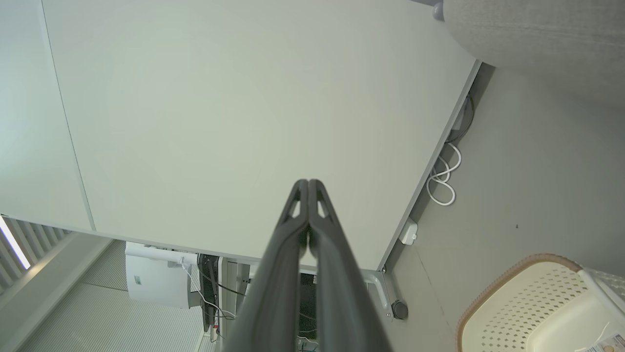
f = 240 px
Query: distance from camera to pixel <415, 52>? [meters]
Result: 0.622 meters.
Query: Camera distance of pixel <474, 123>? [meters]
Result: 0.710 meters.
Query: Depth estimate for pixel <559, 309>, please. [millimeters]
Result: 386 millimeters.
